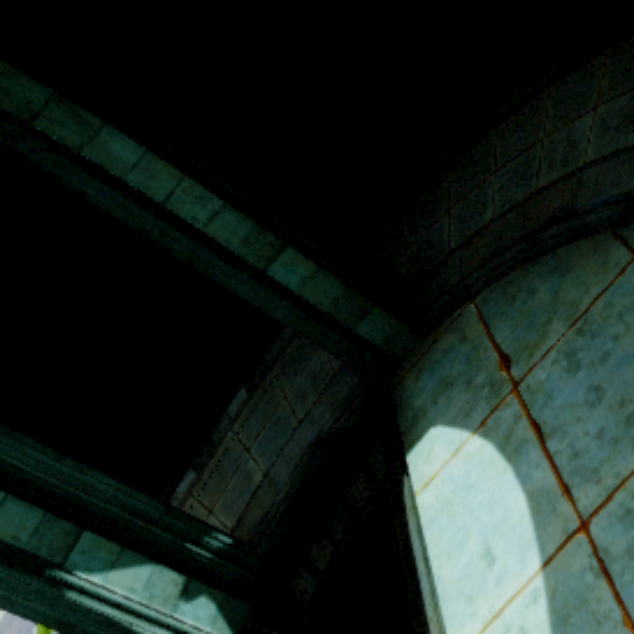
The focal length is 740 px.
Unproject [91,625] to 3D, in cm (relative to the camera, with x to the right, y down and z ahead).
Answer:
(-198, 274, 833)

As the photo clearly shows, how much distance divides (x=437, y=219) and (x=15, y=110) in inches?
205

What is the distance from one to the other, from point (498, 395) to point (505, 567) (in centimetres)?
156

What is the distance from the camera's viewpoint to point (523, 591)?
221 inches

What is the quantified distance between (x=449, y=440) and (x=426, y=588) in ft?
3.99

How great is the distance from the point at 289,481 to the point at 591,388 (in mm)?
4335

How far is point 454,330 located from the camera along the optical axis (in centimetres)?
818

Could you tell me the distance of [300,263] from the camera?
805cm

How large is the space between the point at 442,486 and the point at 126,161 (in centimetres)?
420

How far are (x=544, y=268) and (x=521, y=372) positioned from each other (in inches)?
45.9

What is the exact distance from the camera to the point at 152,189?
756 centimetres

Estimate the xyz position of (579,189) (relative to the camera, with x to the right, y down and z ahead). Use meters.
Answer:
(2.74, -1.31, 7.34)

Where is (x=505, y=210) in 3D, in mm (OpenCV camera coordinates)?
(2216, -1251, 8450)

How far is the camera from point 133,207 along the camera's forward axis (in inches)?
310

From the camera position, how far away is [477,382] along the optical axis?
7337 millimetres

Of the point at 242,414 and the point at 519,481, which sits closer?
the point at 519,481

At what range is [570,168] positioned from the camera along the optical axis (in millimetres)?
7696

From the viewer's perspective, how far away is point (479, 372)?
291 inches

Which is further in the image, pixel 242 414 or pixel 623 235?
pixel 242 414

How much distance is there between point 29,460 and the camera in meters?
8.20
